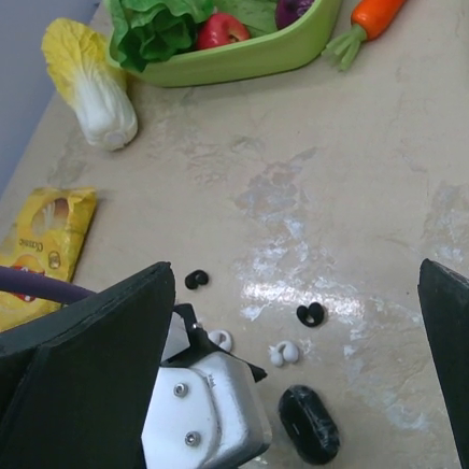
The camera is 387 millimetres above the table.
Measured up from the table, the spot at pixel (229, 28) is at 61 millimetres.
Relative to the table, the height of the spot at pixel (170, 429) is 237 millimetres.
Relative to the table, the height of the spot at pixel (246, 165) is 0 millimetres.
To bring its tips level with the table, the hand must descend 256 millimetres.
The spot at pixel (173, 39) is 99 millimetres above the table.
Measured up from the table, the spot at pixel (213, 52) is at 78 millimetres.
